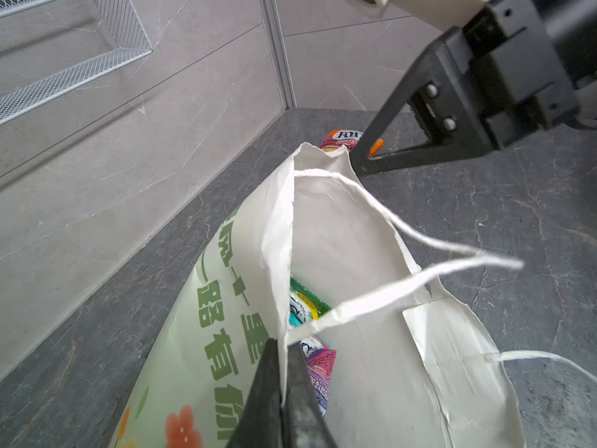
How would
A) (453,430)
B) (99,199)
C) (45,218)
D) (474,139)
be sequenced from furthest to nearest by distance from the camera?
(99,199), (45,218), (453,430), (474,139)

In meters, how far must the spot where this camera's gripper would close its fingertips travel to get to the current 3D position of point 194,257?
0.42

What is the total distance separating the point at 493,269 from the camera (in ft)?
1.14

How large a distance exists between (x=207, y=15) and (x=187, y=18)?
5.7 cm

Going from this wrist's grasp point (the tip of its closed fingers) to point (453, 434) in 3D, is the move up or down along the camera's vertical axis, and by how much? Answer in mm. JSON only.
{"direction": "down", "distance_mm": 120}

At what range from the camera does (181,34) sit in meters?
0.51

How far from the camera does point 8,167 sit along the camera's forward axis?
1.141ft

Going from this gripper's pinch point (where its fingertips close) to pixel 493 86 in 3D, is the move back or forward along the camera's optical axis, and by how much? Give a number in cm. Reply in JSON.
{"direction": "forward", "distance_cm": 4.1}

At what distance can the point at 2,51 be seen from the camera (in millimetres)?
311

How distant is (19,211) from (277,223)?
0.51 m

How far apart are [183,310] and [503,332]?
13.37 inches

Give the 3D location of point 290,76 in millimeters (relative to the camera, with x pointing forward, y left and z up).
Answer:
(787, 26, 443)

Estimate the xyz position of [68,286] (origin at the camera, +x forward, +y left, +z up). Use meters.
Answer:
(0.449, 0.433, -0.109)

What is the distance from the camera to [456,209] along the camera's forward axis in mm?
420

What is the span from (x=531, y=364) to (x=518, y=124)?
25.5cm

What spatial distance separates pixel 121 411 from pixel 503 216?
0.59m

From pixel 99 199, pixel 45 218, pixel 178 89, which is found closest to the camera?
pixel 45 218

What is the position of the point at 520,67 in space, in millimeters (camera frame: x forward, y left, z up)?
(126, -108, 71)

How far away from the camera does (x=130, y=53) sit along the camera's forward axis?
1.202ft

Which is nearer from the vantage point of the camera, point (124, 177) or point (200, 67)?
point (124, 177)

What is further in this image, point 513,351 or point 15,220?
point 15,220

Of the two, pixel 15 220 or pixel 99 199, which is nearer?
pixel 15 220

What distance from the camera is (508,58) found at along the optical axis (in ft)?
0.41

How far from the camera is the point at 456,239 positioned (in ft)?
1.26

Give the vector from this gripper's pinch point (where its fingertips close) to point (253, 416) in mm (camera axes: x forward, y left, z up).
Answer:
(-34, 4, 3)

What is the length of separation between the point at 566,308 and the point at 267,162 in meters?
0.55

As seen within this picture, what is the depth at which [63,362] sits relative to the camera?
1.246 ft
